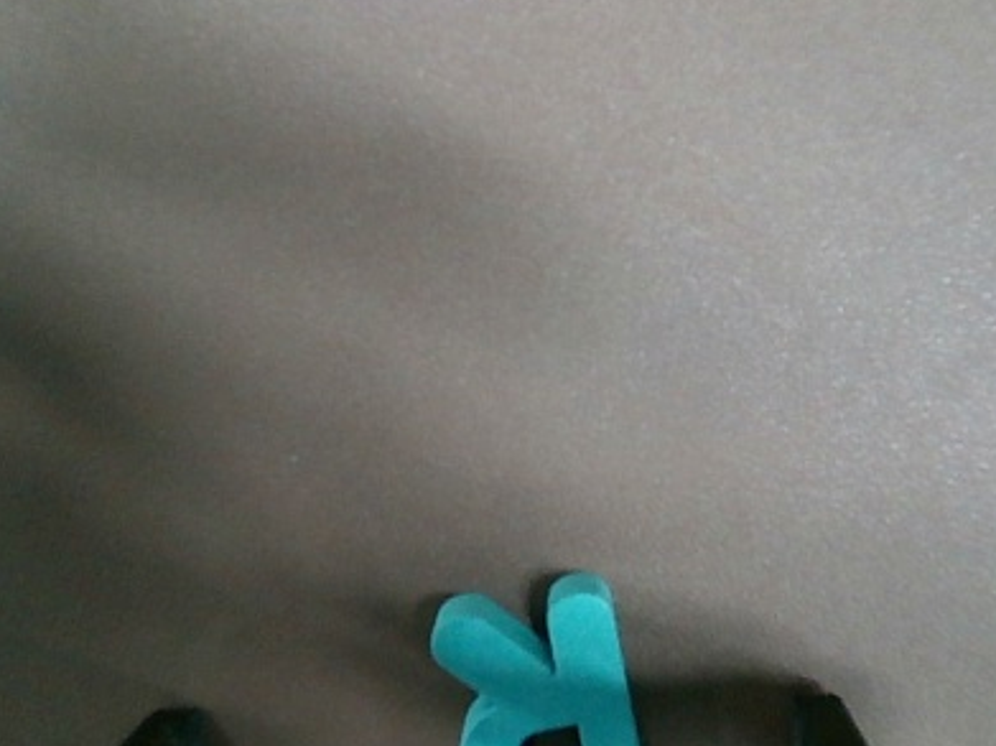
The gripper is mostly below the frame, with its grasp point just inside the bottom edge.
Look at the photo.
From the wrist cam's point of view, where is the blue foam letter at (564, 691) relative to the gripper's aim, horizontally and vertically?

right 1.0 centimeters; up 1.6 centimeters

